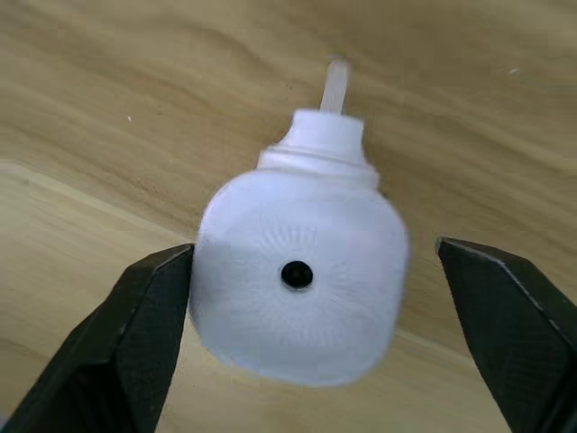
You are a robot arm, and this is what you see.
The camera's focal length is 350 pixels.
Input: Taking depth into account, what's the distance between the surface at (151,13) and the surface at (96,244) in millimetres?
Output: 83 millimetres
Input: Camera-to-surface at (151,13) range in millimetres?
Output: 115 millimetres
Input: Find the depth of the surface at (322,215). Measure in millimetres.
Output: 85 millimetres
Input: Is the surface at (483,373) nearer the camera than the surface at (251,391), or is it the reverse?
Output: the surface at (483,373)
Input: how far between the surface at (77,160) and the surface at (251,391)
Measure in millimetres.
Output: 106 millimetres
